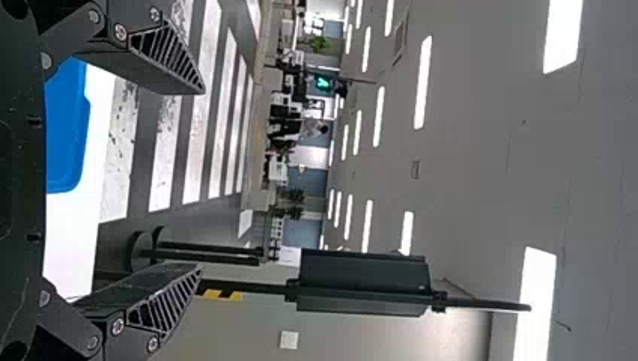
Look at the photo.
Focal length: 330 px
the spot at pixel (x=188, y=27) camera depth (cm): 280
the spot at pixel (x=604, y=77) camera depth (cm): 175
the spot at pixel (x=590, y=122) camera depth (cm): 180
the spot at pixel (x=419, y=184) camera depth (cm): 417
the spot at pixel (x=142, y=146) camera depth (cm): 220
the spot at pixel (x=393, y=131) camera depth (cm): 548
